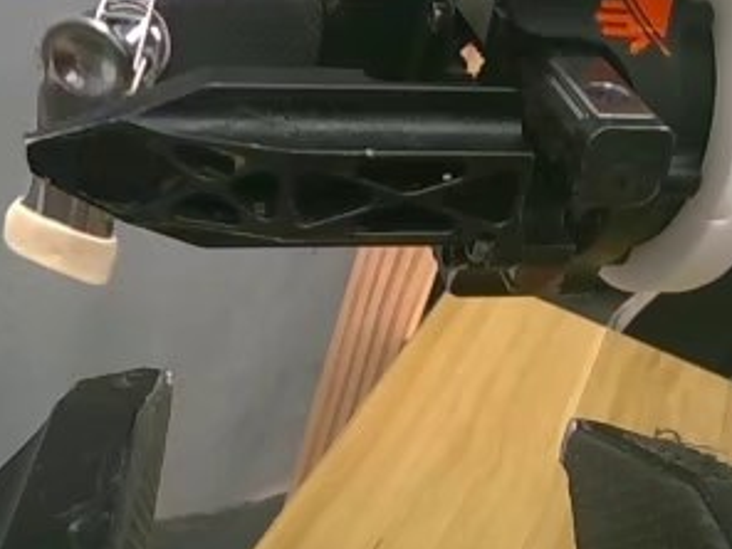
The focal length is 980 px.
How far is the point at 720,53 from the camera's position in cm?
14.6

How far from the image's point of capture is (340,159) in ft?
0.415

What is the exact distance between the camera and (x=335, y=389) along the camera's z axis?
77.4 cm

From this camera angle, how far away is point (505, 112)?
5.39 inches

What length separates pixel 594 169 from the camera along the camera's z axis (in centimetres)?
12.9

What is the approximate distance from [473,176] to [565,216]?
1.6 cm

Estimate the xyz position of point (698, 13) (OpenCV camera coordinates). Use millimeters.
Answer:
(47, -37, 145)

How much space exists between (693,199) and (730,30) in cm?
2.4

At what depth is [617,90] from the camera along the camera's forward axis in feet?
0.437

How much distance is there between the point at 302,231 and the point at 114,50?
4.0cm

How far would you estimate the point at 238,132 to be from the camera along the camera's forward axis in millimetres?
125

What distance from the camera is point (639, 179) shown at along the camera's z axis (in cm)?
13.2

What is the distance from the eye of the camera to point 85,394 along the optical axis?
8.3 centimetres

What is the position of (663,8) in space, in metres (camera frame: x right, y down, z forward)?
(0.041, -0.037, 0.143)

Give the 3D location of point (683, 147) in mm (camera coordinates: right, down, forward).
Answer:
(46, -18, 147)
